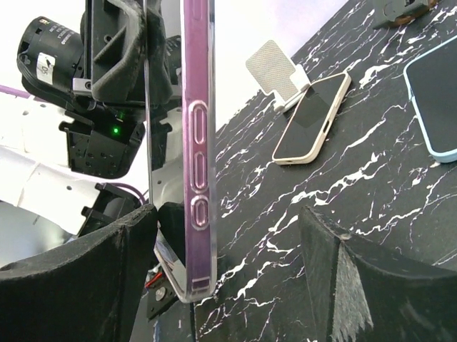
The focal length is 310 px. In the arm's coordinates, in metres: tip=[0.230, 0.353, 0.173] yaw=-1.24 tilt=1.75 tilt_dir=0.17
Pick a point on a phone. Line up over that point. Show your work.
Phone: pixel (308, 127)
Where the gripper would land: (380, 329)
Gap right in the image ≈ 0.011 m (measured in the arm's xy plane; from this camera angle, the point appears left of the landing spot)
Gap up in the image ≈ 0.260 m
Image right, in the arm's axes = (cos(yaw), sin(yaw)) = (cos(-1.24), sin(-1.24)) = (0.325, -0.946)
Image up, in the arm's axes = (-sin(yaw), cos(yaw)) = (0.946, 0.325)
Move = gap right × image right + gap up × image up = 0.011 × (0.325, -0.946) + 0.260 × (0.946, 0.325) = (0.250, 0.074) m
Goal = tip + move = (0.230, 0.353) + (0.250, 0.074) = (0.480, 0.427) m
Length of the move = √(0.250² + 0.074²) = 0.261 m
Lined up before moving (within 0.02 m)? 0.261 ≥ 0.02, so no
